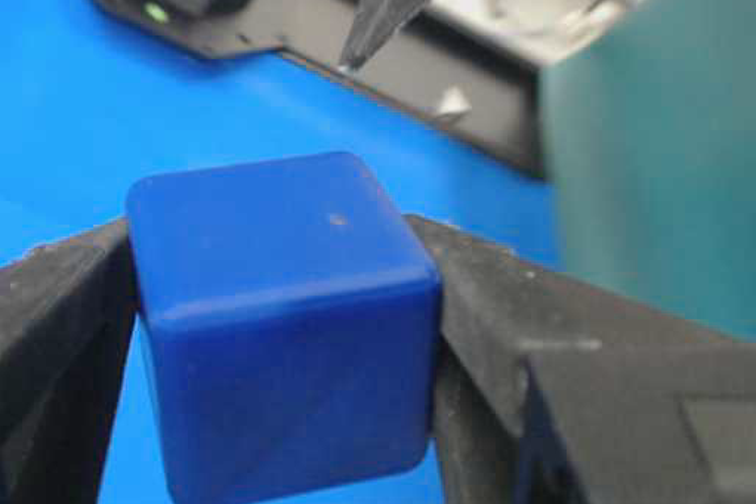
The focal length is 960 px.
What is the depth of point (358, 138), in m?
0.698
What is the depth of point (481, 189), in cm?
73.1
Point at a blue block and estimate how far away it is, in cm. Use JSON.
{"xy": [290, 288], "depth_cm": 11.3}
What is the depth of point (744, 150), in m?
0.581
